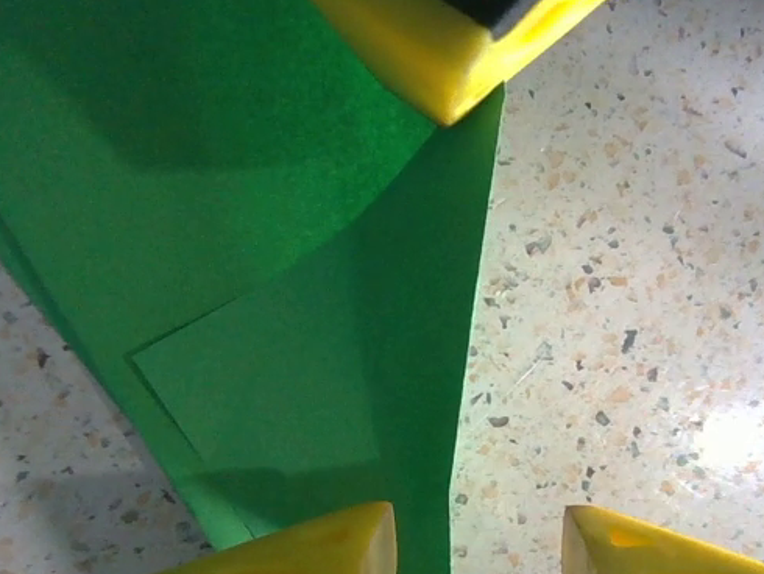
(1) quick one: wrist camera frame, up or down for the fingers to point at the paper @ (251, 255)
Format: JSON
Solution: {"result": "up"}
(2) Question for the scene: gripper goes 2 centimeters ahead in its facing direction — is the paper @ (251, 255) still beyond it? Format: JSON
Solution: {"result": true}
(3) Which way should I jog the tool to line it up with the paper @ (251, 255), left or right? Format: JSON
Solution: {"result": "left"}
